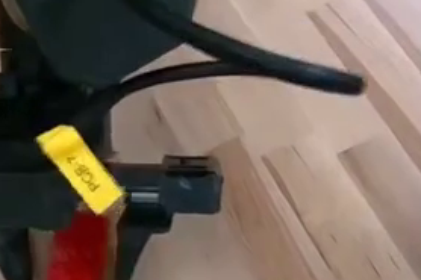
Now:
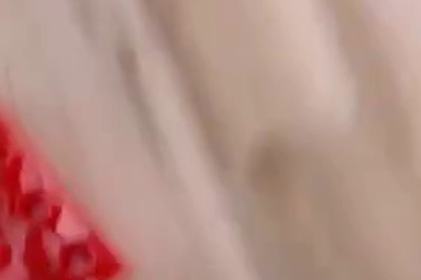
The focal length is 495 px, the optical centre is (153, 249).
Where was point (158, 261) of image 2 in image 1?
out of view
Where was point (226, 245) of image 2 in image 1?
out of view
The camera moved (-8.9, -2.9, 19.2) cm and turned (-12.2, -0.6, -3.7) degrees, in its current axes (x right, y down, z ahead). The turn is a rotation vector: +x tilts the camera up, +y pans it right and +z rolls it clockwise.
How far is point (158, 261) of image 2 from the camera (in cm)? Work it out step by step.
In image 1: out of view, so can't triangulate
Estimated depth ≈ 13.4 cm
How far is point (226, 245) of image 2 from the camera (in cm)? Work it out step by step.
In image 1: out of view, so can't triangulate
Estimated depth ≈ 13.3 cm
